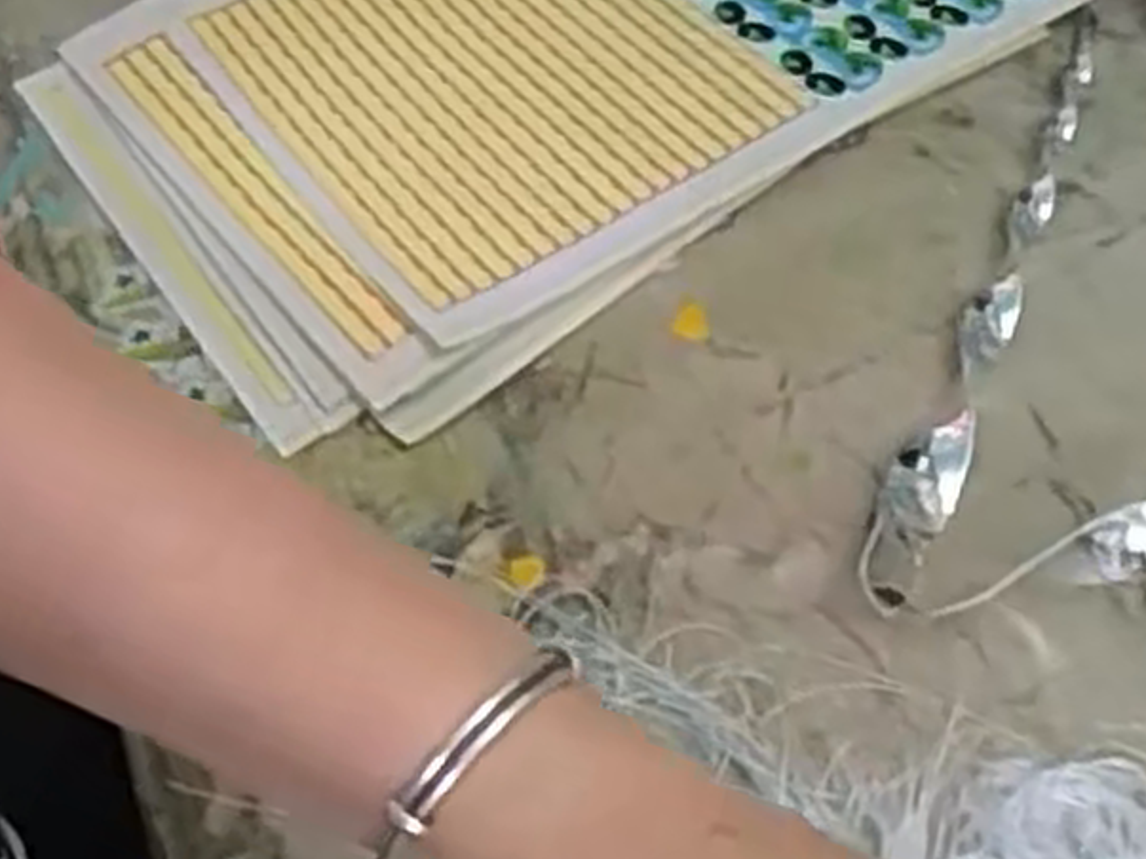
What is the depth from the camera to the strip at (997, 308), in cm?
53.5
